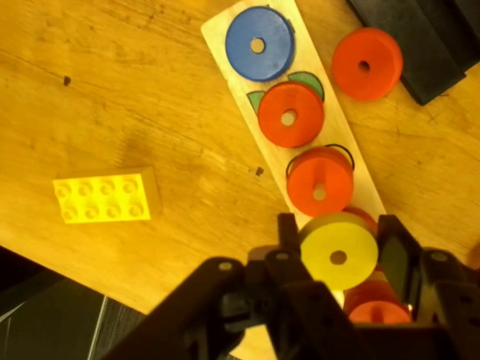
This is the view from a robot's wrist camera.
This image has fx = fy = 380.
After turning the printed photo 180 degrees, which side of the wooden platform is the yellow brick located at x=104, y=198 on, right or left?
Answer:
right
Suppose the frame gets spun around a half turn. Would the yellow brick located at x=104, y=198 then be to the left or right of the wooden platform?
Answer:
right
